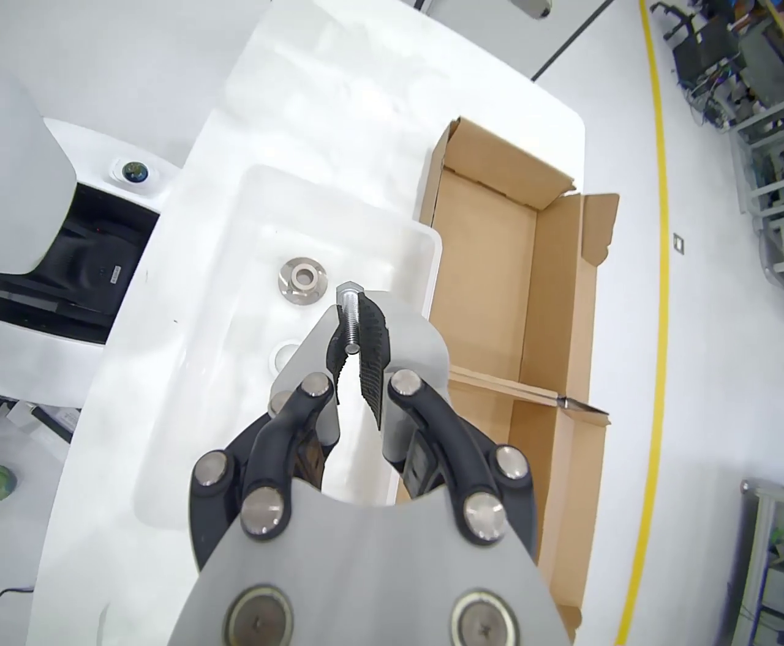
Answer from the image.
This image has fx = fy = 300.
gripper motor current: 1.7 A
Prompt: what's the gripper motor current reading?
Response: 1.7 A

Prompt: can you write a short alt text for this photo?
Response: a two-fingered gripper holds a metal bolt above a white tray, next to a divided cardboard box.

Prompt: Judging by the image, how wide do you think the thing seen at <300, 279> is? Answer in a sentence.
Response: For the thing seen at <300, 279>, the width is 55 mm.

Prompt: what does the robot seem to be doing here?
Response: sorting or moving metal hardware

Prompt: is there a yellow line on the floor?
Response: yes, there is

